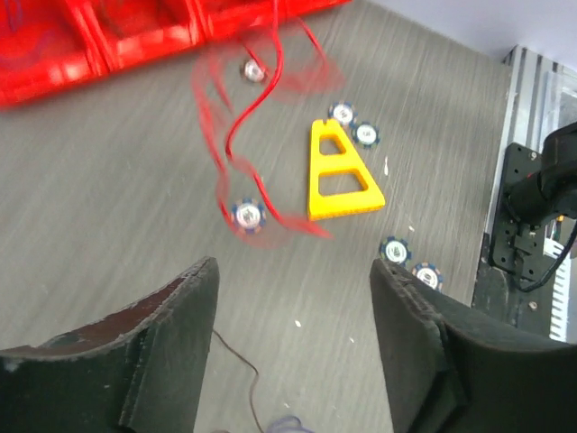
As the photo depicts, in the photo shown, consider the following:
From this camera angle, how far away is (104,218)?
1.394 ft

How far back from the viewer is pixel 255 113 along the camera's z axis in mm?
506

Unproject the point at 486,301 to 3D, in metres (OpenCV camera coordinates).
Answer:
(0.243, 0.104, 0.464)

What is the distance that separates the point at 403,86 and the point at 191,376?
1.807 feet

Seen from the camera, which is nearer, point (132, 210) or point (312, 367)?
point (312, 367)

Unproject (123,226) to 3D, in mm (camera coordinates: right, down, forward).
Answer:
(-176, 11, 425)

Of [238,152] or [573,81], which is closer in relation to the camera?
[238,152]

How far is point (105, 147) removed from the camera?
1.491ft

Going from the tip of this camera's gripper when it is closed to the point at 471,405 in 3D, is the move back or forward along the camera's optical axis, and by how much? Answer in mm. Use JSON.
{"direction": "back", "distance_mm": 85}

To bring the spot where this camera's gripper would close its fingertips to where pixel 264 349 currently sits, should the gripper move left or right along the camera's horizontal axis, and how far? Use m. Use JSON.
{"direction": "left", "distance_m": 0.029}

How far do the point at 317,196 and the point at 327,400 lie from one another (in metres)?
0.222

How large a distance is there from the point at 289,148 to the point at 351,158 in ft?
0.257

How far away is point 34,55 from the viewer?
476 mm

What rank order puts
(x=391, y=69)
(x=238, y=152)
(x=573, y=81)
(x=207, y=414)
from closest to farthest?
(x=207, y=414) → (x=238, y=152) → (x=391, y=69) → (x=573, y=81)

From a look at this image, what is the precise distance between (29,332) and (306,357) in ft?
0.879

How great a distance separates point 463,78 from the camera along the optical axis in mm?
596

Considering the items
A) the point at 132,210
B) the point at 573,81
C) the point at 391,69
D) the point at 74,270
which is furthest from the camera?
the point at 573,81

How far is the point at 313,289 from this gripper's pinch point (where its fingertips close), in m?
0.294

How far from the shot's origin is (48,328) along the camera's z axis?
14.90 inches

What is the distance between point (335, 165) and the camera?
0.481 meters

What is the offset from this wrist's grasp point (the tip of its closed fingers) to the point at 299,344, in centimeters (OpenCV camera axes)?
(0.8, 11.6, 26.2)

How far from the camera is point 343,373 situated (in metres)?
0.408

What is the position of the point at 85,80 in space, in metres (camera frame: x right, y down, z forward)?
(-0.245, -0.164, 0.479)

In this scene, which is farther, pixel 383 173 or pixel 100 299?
pixel 383 173

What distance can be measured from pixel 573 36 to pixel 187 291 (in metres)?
0.757

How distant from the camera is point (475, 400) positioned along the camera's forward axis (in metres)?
0.063

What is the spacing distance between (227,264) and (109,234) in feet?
0.419
